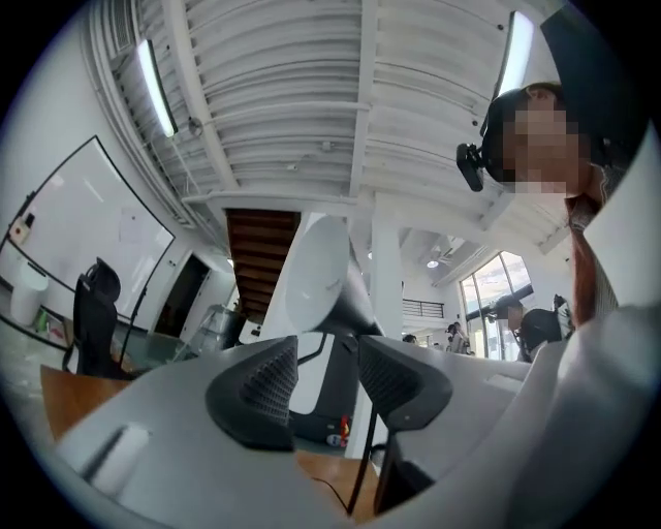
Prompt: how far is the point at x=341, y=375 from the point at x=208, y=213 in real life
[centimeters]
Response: 317.4

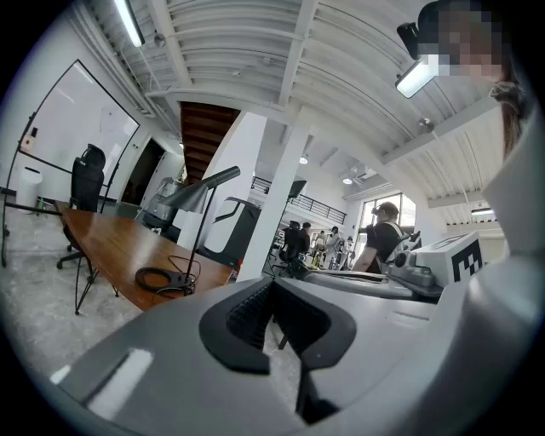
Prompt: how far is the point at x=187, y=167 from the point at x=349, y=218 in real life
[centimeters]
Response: 918.7

